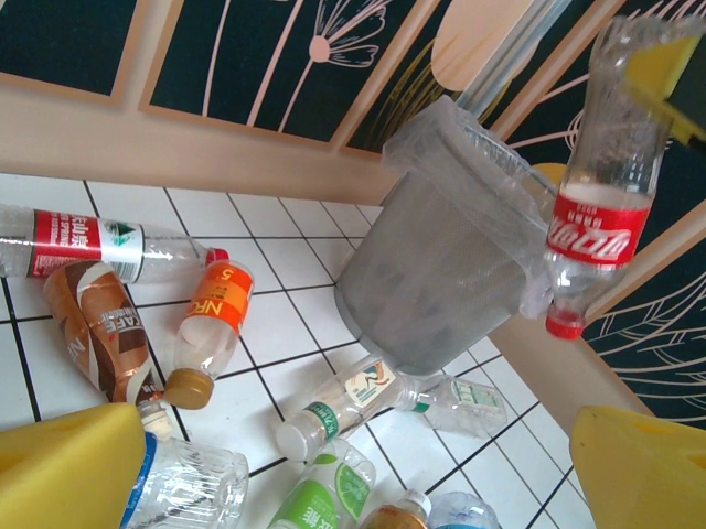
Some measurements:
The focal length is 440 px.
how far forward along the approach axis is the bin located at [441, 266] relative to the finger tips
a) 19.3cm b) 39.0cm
b)
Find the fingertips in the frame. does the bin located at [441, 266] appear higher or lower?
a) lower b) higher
b)
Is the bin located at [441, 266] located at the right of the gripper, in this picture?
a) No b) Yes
b)
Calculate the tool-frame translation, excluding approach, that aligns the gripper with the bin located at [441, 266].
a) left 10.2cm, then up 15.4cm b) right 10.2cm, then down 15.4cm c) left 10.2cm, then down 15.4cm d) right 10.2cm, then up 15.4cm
b)
